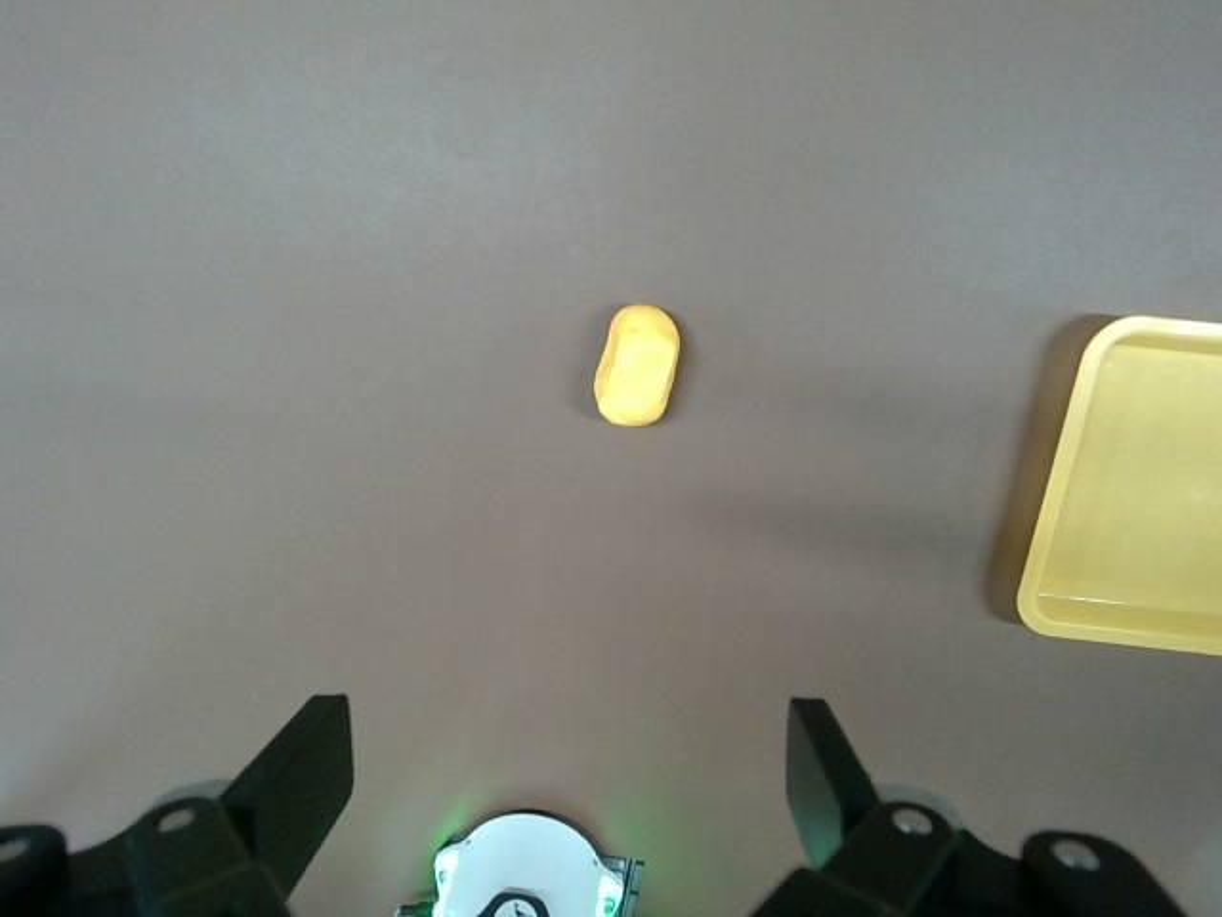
camera depth of the potato @ 636,365 (cm):
55.0
true width of the potato @ 636,365 (cm):
5.9
the potato @ 636,365 maximum length (cm):
9.3
